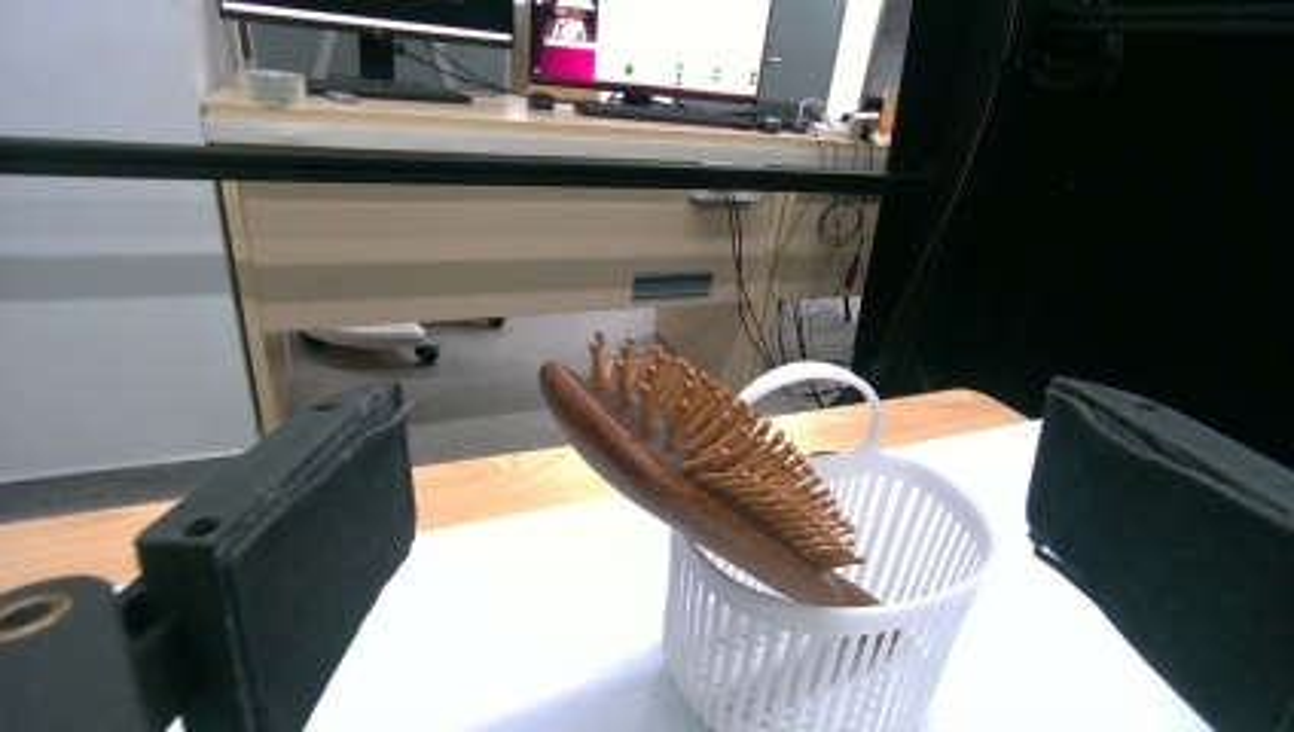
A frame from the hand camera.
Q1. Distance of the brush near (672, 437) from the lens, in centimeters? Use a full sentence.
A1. Seen from the camera, the brush near (672, 437) lies at a depth of 18.6 cm.

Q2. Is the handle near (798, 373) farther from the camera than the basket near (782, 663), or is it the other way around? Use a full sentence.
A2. In this photo, of the handle near (798, 373) and the basket near (782, 663), the more distant one is the handle.

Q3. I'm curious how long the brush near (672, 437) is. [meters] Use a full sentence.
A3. The length of the brush near (672, 437) is about 0.111 m.

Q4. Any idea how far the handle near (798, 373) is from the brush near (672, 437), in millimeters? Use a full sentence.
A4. The estimated distance from the brush near (672, 437) to the handle near (798, 373) is 117 mm.

